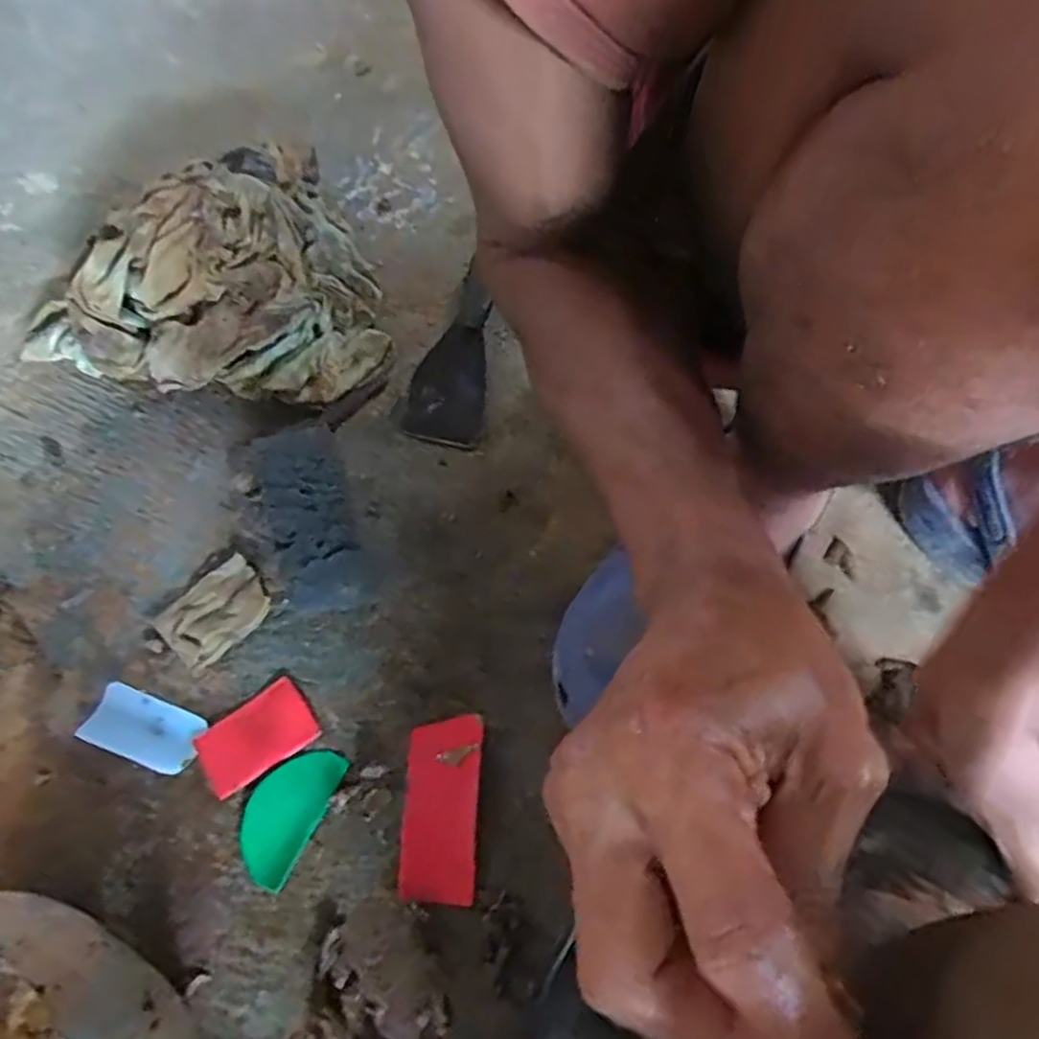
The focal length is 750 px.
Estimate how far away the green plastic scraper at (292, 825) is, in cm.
47.6
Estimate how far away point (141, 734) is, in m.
0.487
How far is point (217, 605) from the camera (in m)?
0.524
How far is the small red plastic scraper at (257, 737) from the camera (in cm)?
49.4
